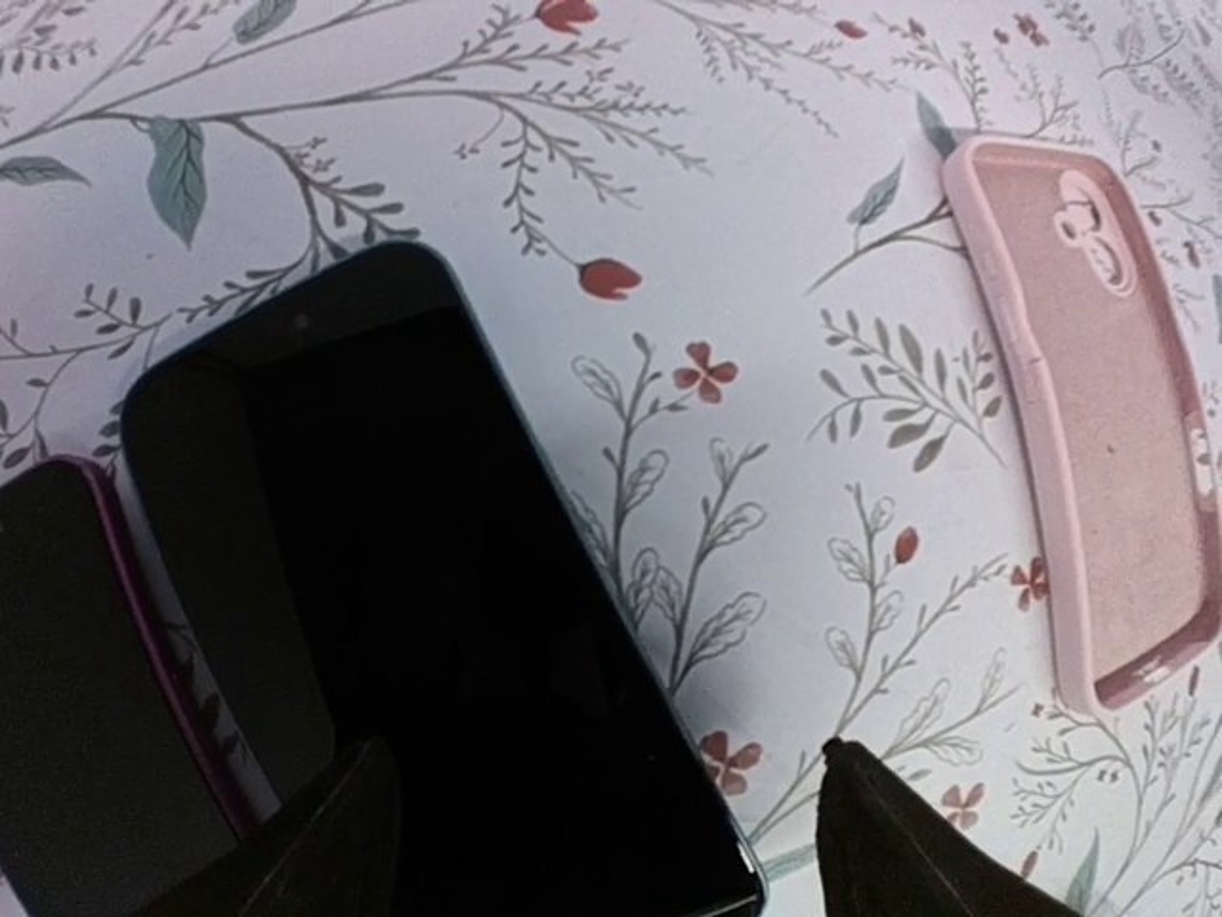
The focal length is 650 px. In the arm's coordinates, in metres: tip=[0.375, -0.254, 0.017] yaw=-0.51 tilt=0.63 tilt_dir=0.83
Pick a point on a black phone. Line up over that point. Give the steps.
Black phone: pixel (384, 574)
Where the gripper would land: (600, 766)
Error right in the image: about -0.035 m
Error up in the image: about 0.032 m
Image right, in the arm's axes = (cos(yaw), sin(yaw)) = (cos(-0.51), sin(-0.51)) = (0.873, -0.488)
Image up, in the arm's axes = (-sin(yaw), cos(yaw)) = (0.488, 0.873)
Move = error right * image right + error up * image up = -0.035 * (0.873, -0.488) + 0.032 * (0.488, 0.873) = (-0.015, 0.045) m
Target = tip + move = (0.375, -0.254) + (-0.015, 0.045) = (0.360, -0.209) m
Distance to move = sqrt((-0.015)^2 + 0.045^2) = 0.047 m
Lined up already (within 0.02 m)? 0.047 >= 0.02, so no
